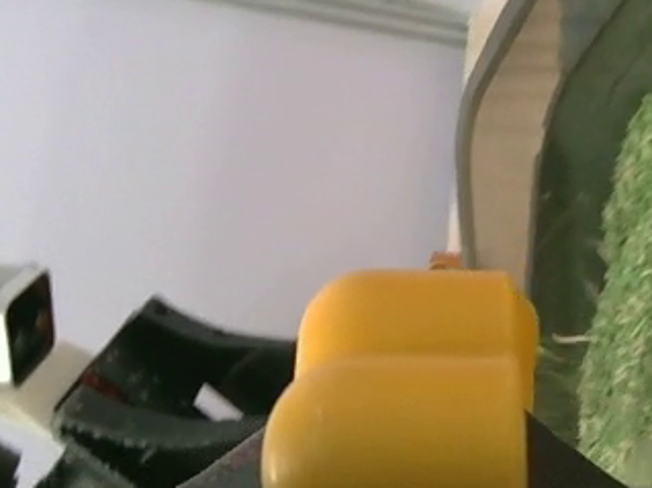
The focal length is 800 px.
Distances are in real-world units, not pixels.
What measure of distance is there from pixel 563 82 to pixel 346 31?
653 millimetres

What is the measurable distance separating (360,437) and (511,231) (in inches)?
13.35

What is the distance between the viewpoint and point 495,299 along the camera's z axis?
0.08 meters

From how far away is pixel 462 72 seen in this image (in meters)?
0.99

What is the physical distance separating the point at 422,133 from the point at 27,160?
0.45m

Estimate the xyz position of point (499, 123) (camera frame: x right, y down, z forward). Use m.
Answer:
(0.083, -0.058, 0.375)

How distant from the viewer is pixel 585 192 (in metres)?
0.40

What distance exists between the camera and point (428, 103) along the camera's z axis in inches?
38.80

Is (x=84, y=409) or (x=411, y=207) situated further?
(x=411, y=207)

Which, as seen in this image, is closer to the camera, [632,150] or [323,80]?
[632,150]

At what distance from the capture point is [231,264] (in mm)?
931

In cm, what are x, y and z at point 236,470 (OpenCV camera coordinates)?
(-1.0, 2.5, 9.0)

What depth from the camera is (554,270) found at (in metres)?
0.39

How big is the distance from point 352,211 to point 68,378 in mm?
606

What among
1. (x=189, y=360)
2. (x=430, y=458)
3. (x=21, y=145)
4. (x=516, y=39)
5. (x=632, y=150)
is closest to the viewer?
(x=430, y=458)

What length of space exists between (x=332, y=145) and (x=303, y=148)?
1.34 inches

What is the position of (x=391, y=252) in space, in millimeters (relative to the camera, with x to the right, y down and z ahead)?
(79, 9, 947)

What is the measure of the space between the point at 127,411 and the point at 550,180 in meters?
0.23

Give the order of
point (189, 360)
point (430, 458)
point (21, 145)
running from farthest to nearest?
point (21, 145) → point (189, 360) → point (430, 458)

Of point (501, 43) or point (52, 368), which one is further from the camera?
point (52, 368)

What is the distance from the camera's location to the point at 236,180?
94.7 centimetres

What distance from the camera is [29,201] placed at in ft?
3.01

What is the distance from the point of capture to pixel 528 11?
0.967 feet
